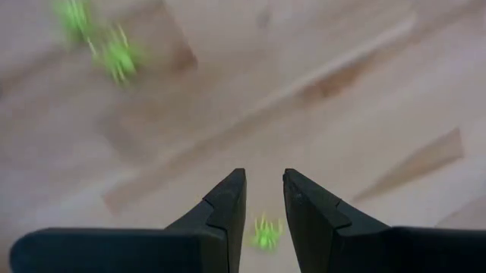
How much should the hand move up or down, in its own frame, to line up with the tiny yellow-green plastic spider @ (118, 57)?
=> Up 5 cm.
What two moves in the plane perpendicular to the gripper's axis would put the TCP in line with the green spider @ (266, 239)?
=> Right 1 cm, then down 9 cm.
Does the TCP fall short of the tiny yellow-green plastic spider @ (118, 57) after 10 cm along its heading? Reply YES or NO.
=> NO.
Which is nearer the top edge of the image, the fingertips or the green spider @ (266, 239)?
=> The fingertips.
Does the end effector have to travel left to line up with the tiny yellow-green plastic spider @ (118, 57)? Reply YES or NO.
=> YES.
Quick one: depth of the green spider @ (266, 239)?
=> About 19 cm.
